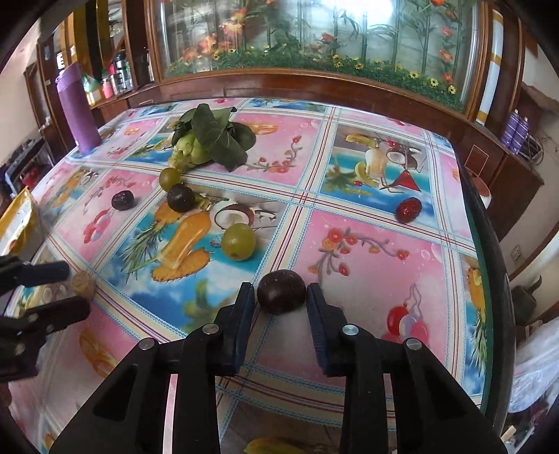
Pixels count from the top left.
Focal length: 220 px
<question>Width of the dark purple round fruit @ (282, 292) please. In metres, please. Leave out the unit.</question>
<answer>0.029</answer>
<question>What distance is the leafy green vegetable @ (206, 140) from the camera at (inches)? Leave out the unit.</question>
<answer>7.5</answer>
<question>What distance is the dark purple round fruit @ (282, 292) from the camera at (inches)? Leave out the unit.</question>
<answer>4.4</answer>
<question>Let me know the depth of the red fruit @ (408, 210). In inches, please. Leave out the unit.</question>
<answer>6.3</answer>
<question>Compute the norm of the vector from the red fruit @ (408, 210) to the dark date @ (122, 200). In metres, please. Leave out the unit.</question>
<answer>0.269</answer>
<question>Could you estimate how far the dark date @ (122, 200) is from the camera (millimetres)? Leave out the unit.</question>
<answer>173</answer>
